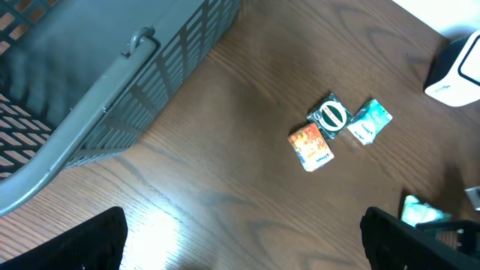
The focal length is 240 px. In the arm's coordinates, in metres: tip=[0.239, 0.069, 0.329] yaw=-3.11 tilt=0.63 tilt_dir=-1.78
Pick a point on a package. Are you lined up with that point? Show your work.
Package: pixel (307, 141)
Spot straight below the gripper: (207, 182)
Gap right in the picture ≈ 0.170 m
Gap up in the picture ≈ 0.075 m
Picture right, in the arm's axes = (cos(yaw), sin(yaw)) = (cos(-3.11), sin(-3.11)) = (-1.000, -0.032)
Picture up, in the arm's axes = (-sin(yaw), cos(yaw)) = (0.032, -1.000)
Move = gap right × picture right + gap up × picture up = 0.170 × (-1.000, -0.032) + 0.075 × (0.032, -1.000) = (-0.168, -0.080) m
New position = tip + move = (0.239, 0.069) + (-0.168, -0.080) = (0.071, -0.011) m
Length of the move = √((-0.168)² + (-0.080)²) = 0.186 m
Lined up (within 0.02 m)? 0.186 ≥ 0.02, so no
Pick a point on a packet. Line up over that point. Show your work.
Packet: pixel (372, 118)
Spot straight below the gripper: (207, 182)
Gap right in the picture ≈ 0.298 m
Gap up in the picture ≈ 0.121 m
Picture right, in the arm's axes = (cos(yaw), sin(yaw)) = (cos(-3.11), sin(-3.11)) = (-1.000, -0.032)
Picture up, in the arm's axes = (-sin(yaw), cos(yaw)) = (0.032, -1.000)
Move = gap right × picture right + gap up × picture up = 0.298 × (-1.000, -0.032) + 0.121 × (0.032, -1.000) = (-0.294, -0.131) m
New position = tip + move = (0.239, 0.069) + (-0.294, -0.131) = (-0.055, -0.062) m
Length of the move = √((-0.294)² + (-0.131)²) = 0.322 m
Lined up to begin with (within 0.02 m)? 0.322 ≥ 0.02, so no
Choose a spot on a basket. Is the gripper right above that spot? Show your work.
Basket: pixel (79, 111)
Spot straight below the gripper: (207, 182)
Gap right in the picture ≈ -0.101 m
Gap up in the picture ≈ 0.060 m
Picture right, in the arm's axes = (cos(yaw), sin(yaw)) = (cos(-3.11), sin(-3.11)) = (-1.000, -0.032)
Picture up, in the arm's axes = (-sin(yaw), cos(yaw)) = (0.032, -1.000)
Move = gap right × picture right + gap up × picture up = -0.101 × (-1.000, -0.032) + 0.060 × (0.032, -1.000) = (0.103, -0.057) m
New position = tip + move = (0.239, 0.069) + (0.103, -0.057) = (0.342, 0.012) m
Length of the move = √(0.103² + (-0.057)²) = 0.118 m
Lined up (within 0.02 m)? 0.118 ≥ 0.02, so no
